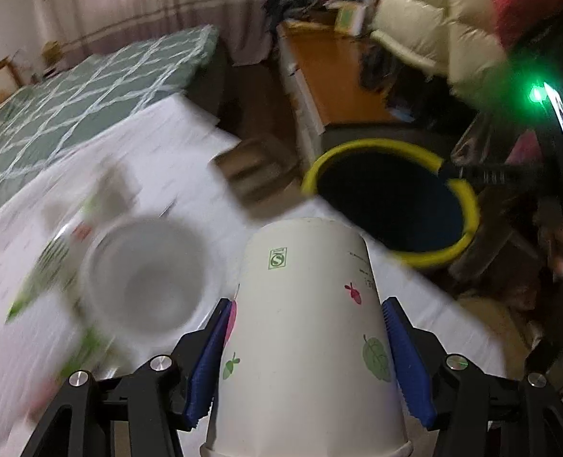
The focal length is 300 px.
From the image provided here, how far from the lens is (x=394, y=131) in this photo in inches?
28.25

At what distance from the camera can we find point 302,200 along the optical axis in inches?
11.06

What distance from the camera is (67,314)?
0.138 meters

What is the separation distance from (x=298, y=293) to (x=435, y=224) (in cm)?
39.1

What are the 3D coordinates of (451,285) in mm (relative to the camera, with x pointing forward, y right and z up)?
(703, 464, -158)

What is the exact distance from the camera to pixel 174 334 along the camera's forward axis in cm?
16.9

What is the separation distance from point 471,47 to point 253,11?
267.0cm

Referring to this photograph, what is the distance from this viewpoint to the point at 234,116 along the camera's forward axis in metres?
1.977

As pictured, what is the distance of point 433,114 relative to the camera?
20.28 inches

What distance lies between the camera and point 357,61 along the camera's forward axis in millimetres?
1050

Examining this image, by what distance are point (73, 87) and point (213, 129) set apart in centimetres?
166.1

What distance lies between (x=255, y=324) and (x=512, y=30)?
17.36 inches

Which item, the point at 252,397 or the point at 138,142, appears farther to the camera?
the point at 138,142

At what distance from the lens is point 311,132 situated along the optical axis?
86.5cm

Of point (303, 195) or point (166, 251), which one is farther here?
point (303, 195)

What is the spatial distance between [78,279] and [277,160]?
214 mm

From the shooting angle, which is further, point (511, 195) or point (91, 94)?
point (91, 94)

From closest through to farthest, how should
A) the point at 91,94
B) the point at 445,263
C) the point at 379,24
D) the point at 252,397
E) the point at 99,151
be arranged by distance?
the point at 252,397
the point at 445,263
the point at 99,151
the point at 379,24
the point at 91,94

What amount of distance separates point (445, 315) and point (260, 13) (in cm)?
295.1

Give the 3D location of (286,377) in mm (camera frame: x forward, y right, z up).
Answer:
(74, 1, -41)

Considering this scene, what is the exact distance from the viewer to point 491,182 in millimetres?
197

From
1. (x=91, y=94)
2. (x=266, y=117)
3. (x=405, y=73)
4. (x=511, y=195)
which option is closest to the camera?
(x=511, y=195)

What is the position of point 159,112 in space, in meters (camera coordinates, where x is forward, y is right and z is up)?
(0.393, -0.187, 0.174)
